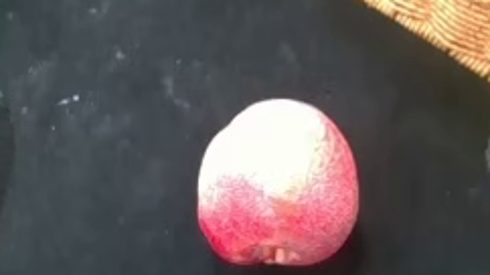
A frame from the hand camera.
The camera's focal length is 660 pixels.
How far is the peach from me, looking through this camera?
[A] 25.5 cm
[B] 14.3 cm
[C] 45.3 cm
[A] 25.5 cm
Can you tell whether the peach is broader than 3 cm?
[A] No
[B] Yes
[B] Yes
